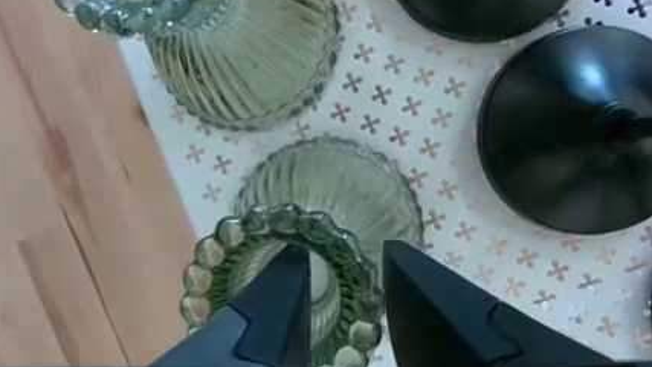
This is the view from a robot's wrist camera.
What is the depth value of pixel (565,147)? 157 mm
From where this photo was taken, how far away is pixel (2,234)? 350 mm
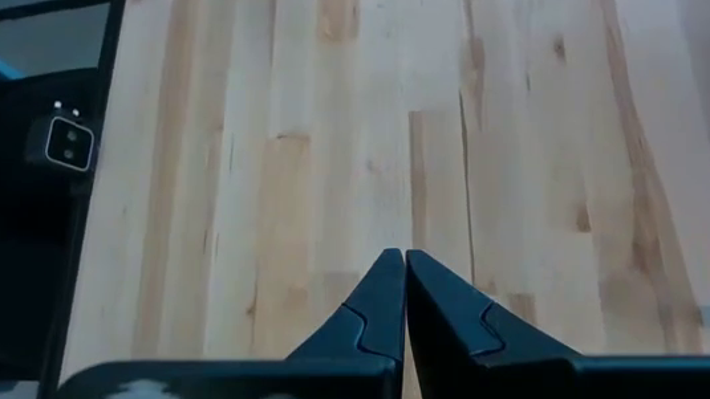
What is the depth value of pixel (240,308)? 369 mm
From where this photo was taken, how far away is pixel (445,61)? 377 mm
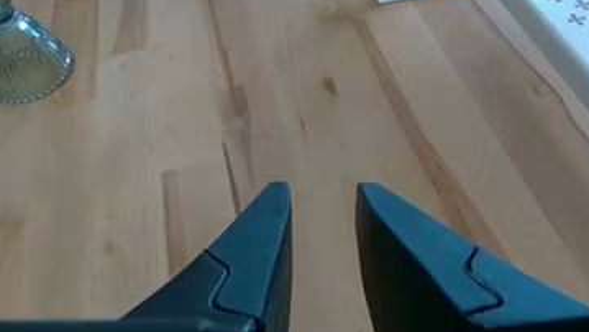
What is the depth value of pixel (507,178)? 338 mm
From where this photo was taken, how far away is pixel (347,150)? 357 mm
